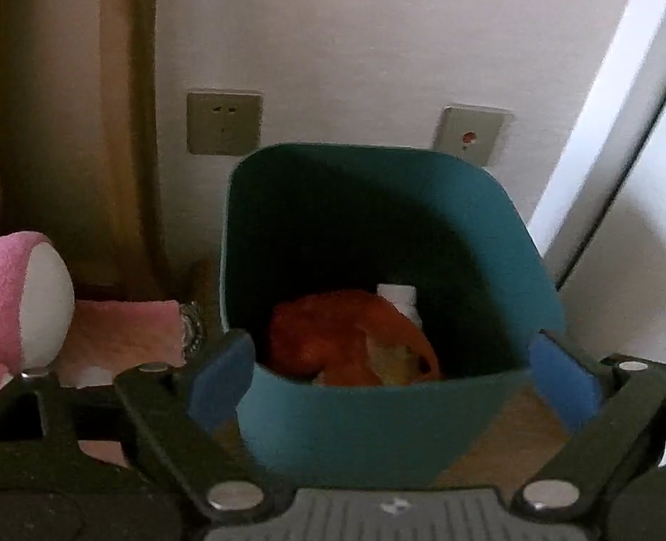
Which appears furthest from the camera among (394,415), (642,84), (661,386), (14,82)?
(642,84)

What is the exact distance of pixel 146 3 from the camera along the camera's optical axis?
37.2 centimetres

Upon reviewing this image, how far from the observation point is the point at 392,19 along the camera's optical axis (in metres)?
0.481

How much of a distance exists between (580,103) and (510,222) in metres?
0.300

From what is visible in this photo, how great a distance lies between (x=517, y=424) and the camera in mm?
573

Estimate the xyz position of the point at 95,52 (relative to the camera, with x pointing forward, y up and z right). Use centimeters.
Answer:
(38.4, 17.4, -20.2)

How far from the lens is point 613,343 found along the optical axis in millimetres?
612

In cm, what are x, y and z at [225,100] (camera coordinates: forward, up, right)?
(52.5, 17.4, -11.4)

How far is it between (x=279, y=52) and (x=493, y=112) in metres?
0.257

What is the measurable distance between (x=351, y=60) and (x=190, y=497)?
50.9cm

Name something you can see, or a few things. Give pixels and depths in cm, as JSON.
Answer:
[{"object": "trash", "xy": [357, 338], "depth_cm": 50.5}, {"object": "bin", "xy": [371, 248], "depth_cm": 49.8}]

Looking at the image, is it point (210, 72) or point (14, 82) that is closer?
point (14, 82)

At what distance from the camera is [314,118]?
0.562 m

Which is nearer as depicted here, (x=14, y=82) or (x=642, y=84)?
(x=14, y=82)

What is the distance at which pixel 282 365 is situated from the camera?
20.19 inches

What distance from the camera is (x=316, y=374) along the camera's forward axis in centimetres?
50.9

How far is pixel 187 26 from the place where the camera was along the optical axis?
1.503ft

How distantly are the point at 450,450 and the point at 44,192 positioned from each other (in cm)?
44.1
